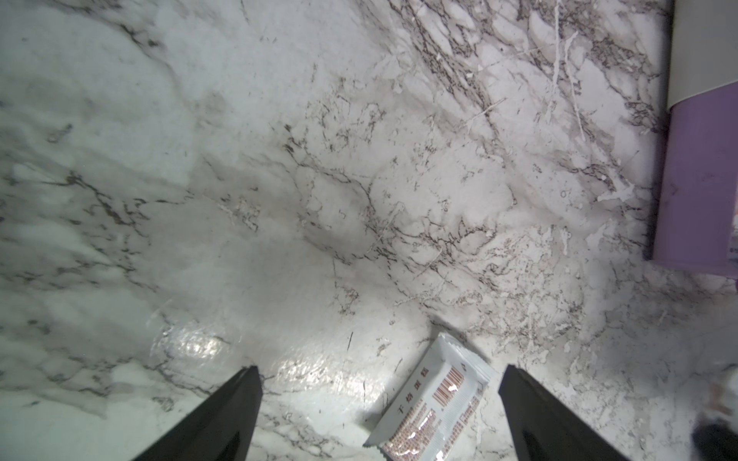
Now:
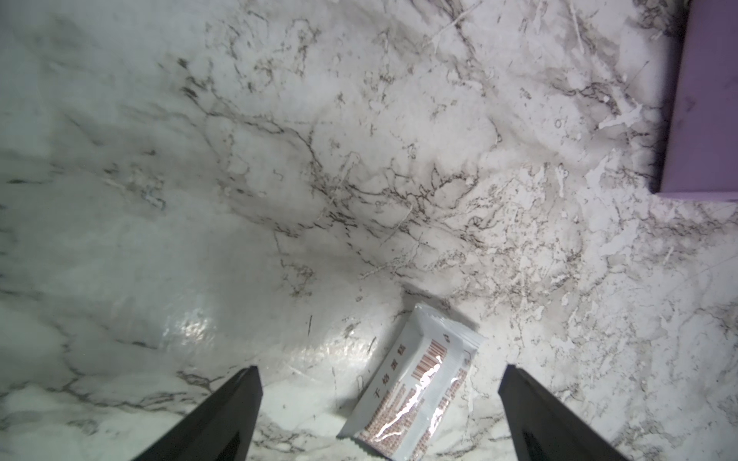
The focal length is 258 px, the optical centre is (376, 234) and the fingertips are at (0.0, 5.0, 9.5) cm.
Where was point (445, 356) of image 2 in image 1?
[462, 383]
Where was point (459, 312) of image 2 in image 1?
[474, 346]
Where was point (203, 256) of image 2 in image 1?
[278, 272]
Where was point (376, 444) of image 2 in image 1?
[397, 457]
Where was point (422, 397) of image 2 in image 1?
[439, 417]
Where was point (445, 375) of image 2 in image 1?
[461, 400]
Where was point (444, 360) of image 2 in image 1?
[461, 387]
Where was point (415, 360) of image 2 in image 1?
[436, 383]
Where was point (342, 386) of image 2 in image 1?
[370, 400]
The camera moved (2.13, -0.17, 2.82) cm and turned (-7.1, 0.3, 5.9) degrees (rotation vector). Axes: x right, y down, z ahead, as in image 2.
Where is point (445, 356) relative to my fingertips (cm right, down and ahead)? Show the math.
In image 1: (462, 383)
Lens distortion: small
Without the rotation = (462, 383) rotated by (7.1, -0.3, -5.9) degrees = (468, 334)
Parallax in x = 468 - 445 = 23 px
Pixels from centre = 468 - 376 = 92 px
Depth = (focal length * move right - pixels from centre * move ahead) / parallax = (258 * 2.13 - 92 * 2.82) / 23 = (549.54 - 259.44) / 23 = 290.1 / 23 = 12.6 cm
Right of the camera ≈ 3.4 cm
Down from the camera ≈ 5.6 cm
From the fingertips = (right, down, depth) - fingertips = (3.4, 5.6, 12.6) - (0.0, 5.0, 9.5) = (3.4, 0.6, 3.1) cm
Is that point where the fingertips would close? no
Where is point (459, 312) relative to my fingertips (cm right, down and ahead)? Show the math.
In image 1: (474, 346)
Lens distortion: small
Without the rotation = (474, 346) rotated by (7.1, -0.3, -5.9) degrees = (477, 300)
Parallax in x = 477 - 459 = 18 px
Pixels from centre = 477 - 376 = 101 px
Depth = (focal length * move right - pixels from centre * move ahead) / parallax = (258 * 2.13 - 101 * 2.82) / 18 = (549.54 - 284.82) / 18 = 264.72 / 18 = 14.7 cm
Right of the camera ≈ 4.7 cm
Down from the camera ≈ 4.2 cm
From the fingertips = (right, down, depth) - fingertips = (4.7, 4.2, 14.7) - (0.0, 5.0, 9.5) = (4.7, -0.8, 5.2) cm
Is that point where the fingertips would close? no
